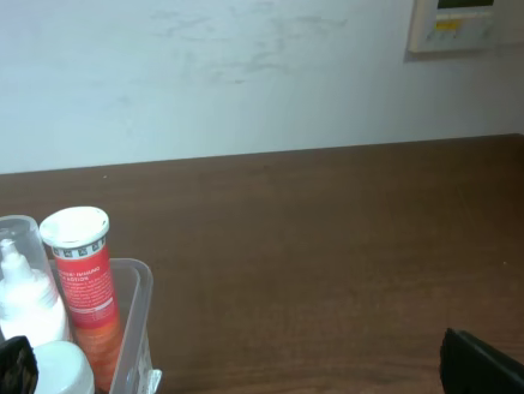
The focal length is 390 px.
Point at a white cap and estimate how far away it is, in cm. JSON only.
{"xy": [74, 227], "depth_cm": 19.9}
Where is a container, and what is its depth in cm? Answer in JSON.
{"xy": [5, 240], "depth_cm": 18.3}
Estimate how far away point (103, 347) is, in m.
0.226
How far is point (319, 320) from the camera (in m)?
0.323
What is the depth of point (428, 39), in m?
0.540
